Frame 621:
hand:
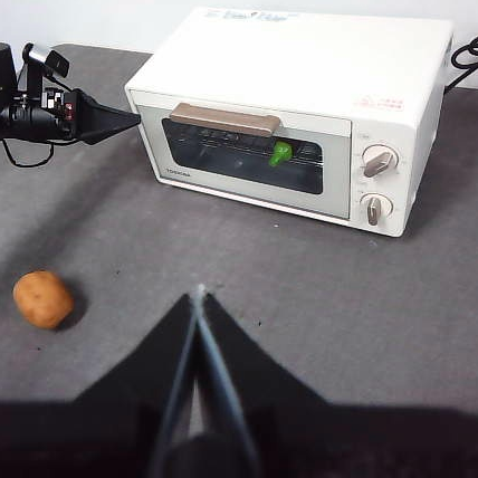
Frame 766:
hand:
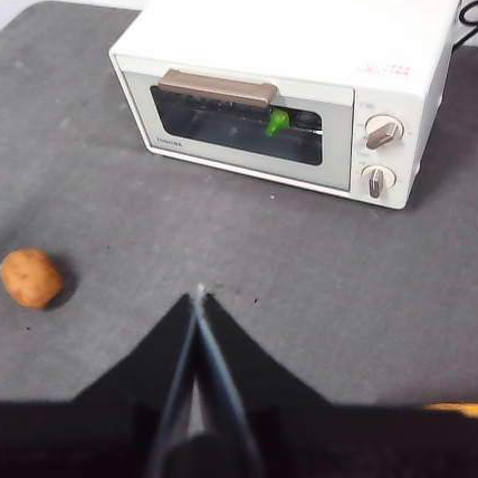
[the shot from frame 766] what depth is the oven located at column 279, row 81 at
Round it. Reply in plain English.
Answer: About 21 inches.
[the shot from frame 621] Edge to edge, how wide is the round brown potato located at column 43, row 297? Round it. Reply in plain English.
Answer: 3 inches
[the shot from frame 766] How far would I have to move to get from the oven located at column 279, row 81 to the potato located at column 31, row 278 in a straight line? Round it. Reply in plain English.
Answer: Just about 14 inches.
